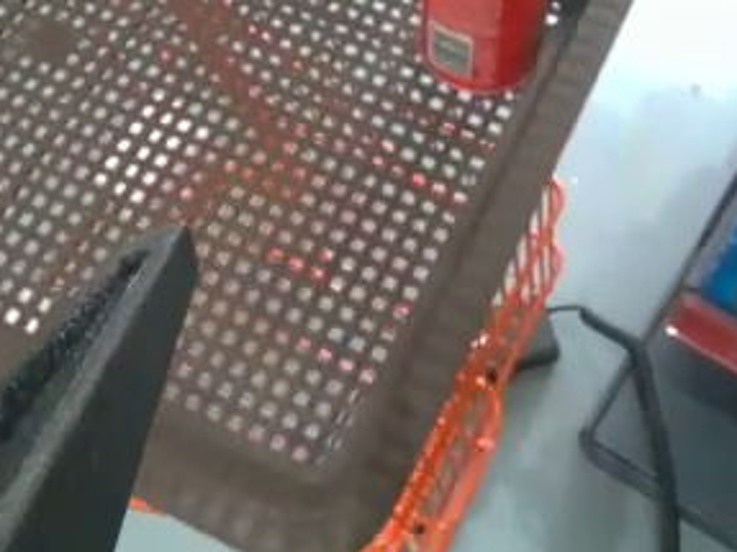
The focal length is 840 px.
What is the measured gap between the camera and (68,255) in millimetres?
409

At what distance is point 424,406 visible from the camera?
29.5 centimetres

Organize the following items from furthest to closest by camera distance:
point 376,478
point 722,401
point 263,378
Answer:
point 722,401, point 263,378, point 376,478

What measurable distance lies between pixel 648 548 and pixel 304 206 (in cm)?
82.9

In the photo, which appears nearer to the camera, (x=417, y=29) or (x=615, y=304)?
(x=417, y=29)

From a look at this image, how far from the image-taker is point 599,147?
1272 mm

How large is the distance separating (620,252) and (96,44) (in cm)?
90.0

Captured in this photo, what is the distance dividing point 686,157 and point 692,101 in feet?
0.339

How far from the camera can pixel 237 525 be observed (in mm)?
287

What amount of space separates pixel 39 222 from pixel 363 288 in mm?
157

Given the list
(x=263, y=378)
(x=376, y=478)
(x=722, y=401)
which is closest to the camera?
(x=376, y=478)

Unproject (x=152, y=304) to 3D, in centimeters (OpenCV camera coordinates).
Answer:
(-2.8, 0.4, 11.6)

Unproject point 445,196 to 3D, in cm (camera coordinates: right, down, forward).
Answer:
(3.9, -3.8, 40.6)

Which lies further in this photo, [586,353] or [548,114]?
[586,353]

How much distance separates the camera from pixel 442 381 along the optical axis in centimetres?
29.8

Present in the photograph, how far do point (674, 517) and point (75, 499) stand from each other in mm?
1057

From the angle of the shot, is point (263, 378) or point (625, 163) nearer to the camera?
point (263, 378)

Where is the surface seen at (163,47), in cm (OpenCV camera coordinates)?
(-10.2, -11.7, 45.6)

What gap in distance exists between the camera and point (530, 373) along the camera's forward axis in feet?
3.723

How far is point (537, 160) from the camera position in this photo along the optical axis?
1.091ft

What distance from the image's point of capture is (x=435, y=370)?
0.980 feet

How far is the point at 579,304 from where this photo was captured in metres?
1.156

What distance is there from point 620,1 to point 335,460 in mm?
229
